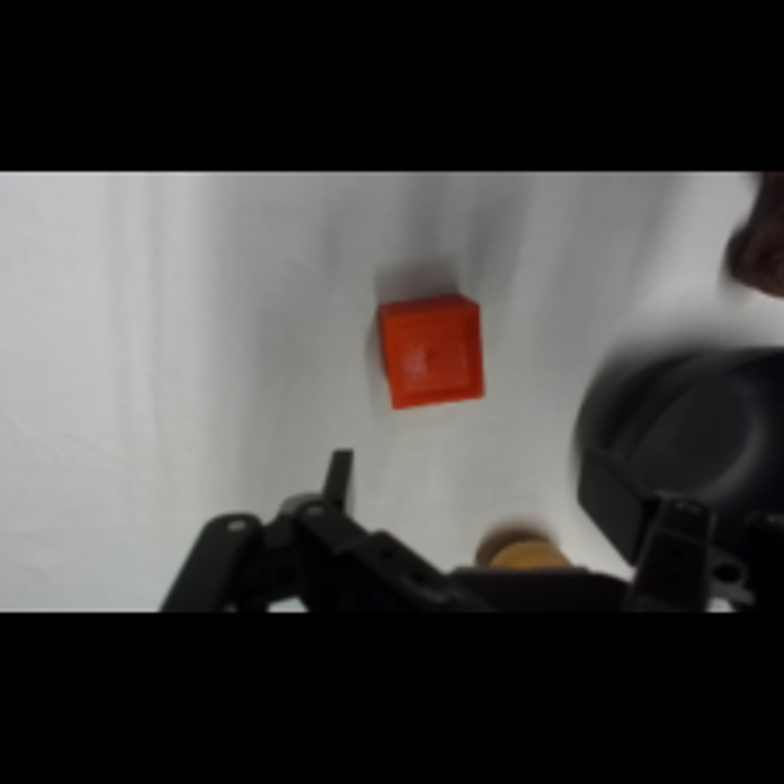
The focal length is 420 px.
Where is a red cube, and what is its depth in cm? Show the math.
Pixel: (432, 348)
Edges: (382, 356), (482, 344)
Size in the image = sqrt((482 - 382)**2 + (356 - 344)**2) = 101 px
Physical size ~ 5.8 cm
Distance = focal length * physical size / size in the image = 420 * 5.8 / 101 = 24.1 cm
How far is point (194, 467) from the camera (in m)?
0.32
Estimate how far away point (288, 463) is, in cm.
31.7
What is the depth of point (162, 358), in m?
0.29
